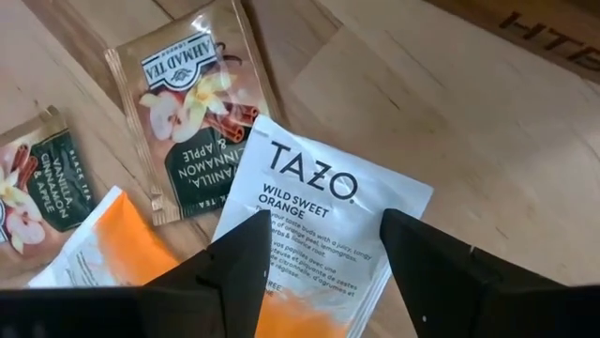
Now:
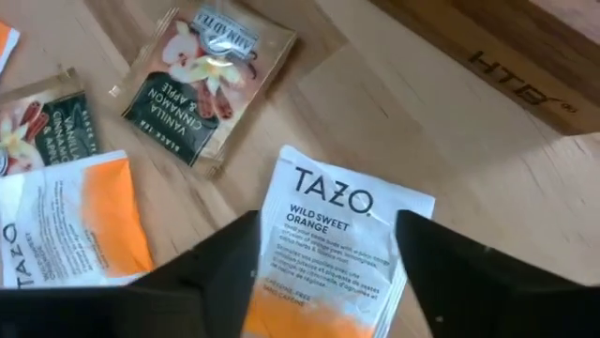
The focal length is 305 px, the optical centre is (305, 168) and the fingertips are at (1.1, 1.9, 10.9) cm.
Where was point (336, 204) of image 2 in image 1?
[315, 187]
